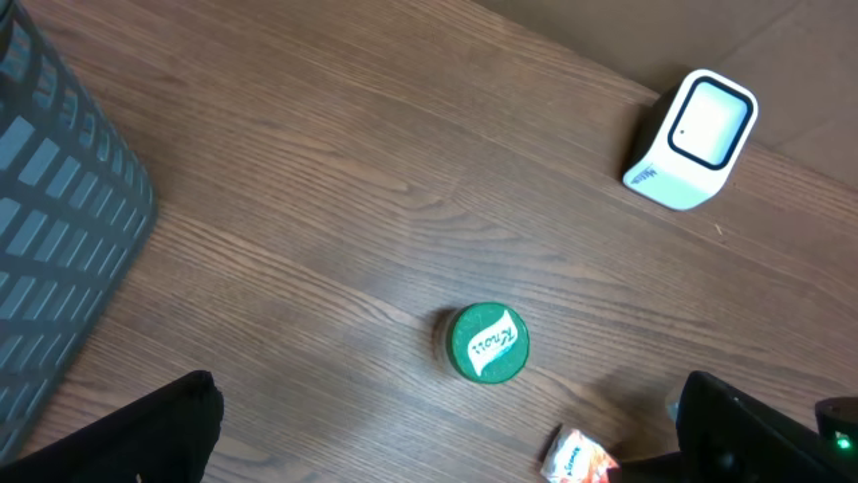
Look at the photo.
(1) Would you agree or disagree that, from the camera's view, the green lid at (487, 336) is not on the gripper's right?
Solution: disagree
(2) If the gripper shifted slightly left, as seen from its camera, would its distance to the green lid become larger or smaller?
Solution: larger
